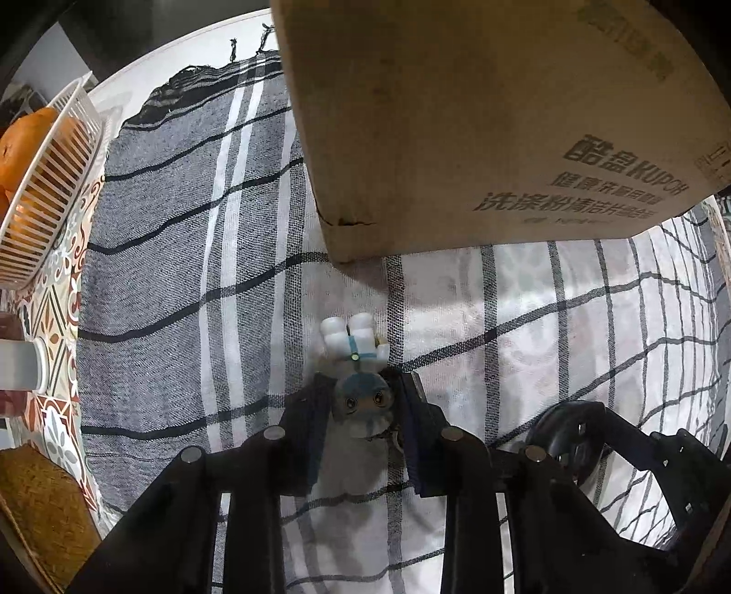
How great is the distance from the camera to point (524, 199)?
84 millimetres

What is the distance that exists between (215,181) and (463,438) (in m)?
0.179

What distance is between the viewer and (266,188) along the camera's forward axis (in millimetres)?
139

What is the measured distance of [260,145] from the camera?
144mm

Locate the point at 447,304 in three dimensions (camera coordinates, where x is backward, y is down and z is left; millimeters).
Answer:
(-132, -3, -41)

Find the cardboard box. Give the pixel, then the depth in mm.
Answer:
(480,124), 48 mm

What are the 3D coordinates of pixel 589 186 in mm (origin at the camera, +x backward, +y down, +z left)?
(-70, -46, -84)

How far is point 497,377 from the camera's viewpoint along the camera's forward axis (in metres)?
0.128

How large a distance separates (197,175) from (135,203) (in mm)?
53

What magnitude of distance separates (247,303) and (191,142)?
0.133 meters

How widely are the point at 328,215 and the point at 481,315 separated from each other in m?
0.091

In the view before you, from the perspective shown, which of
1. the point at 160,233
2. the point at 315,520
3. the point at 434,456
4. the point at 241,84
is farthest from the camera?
the point at 241,84

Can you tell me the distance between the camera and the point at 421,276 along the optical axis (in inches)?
5.27

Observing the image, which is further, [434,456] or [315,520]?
[315,520]

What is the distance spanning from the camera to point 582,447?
97 mm

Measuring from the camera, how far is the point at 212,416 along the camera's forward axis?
0.120 meters

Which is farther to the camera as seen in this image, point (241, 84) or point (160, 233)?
point (241, 84)

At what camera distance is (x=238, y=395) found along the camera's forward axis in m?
0.123
